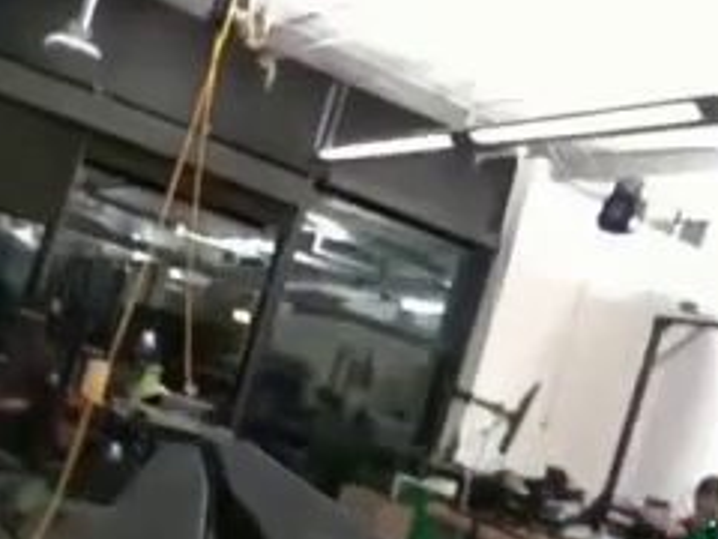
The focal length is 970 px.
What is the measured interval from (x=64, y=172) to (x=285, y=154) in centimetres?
135.1

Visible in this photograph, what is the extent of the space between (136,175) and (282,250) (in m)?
0.98

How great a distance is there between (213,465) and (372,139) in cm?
618.4

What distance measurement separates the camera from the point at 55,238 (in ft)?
17.29

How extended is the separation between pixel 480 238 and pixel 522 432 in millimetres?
1336

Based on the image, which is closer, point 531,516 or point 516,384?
point 531,516

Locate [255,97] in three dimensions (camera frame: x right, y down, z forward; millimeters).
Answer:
(-628, -1020, 5926)

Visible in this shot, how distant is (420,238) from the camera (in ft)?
20.75

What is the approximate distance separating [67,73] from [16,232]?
955 millimetres

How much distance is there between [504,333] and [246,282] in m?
1.53

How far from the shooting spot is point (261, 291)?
5830mm

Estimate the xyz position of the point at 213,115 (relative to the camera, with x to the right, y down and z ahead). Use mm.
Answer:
(-861, -905, 5800)

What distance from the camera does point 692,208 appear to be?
19.442ft

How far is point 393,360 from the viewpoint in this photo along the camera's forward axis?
6.19 meters

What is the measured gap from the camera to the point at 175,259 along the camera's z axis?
18.386ft

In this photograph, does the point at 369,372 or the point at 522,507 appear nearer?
the point at 522,507

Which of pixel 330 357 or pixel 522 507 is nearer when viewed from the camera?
pixel 522 507

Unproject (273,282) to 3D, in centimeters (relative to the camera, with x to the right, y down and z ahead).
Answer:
(-51.7, 8.0, 587.1)

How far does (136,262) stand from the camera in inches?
215.86

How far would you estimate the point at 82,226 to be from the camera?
5.36 meters

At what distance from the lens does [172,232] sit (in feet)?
18.41
